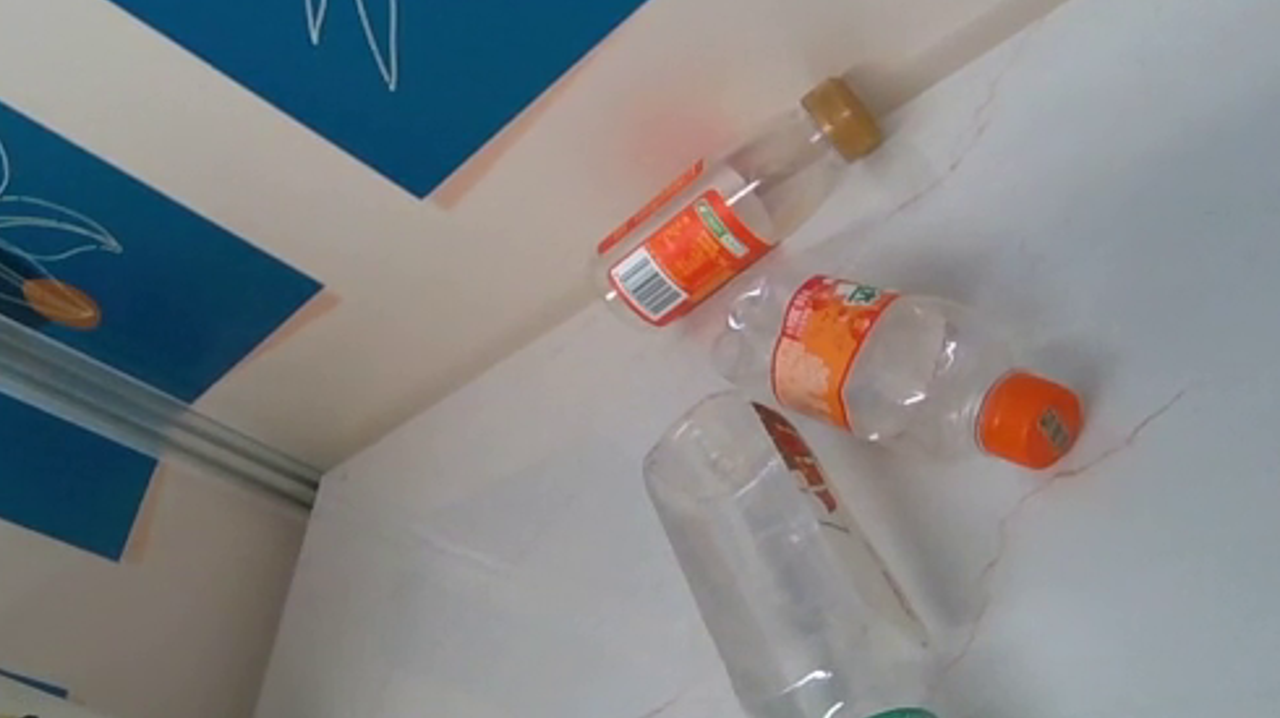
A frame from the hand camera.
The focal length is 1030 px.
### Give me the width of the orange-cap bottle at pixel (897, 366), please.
About 5.7 cm

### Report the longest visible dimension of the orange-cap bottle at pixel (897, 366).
About 14.6 cm

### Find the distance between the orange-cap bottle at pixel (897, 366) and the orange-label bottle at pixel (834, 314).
About 3.7 cm

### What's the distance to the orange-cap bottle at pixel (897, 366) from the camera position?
About 36.9 cm

